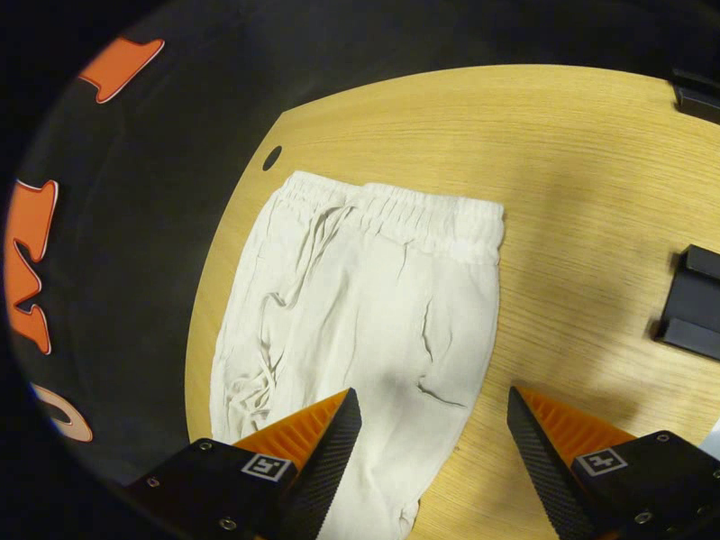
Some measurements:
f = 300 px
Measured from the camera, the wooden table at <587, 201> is 4.9 in away.
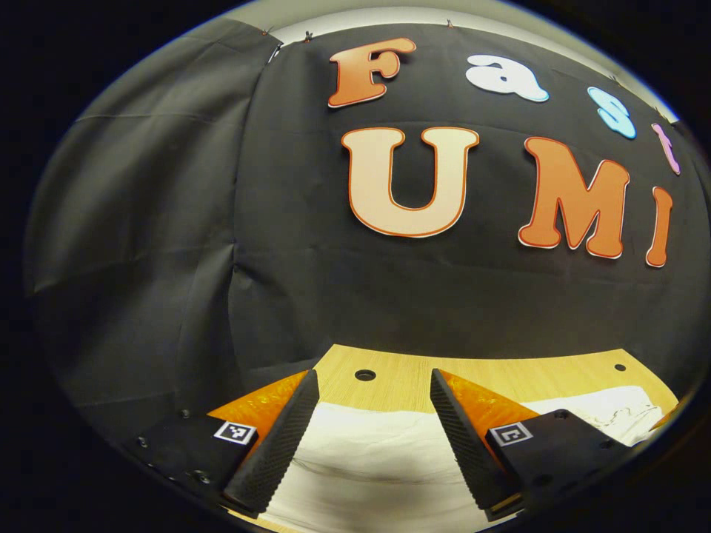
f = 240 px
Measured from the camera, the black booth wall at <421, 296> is 24.9 in away.
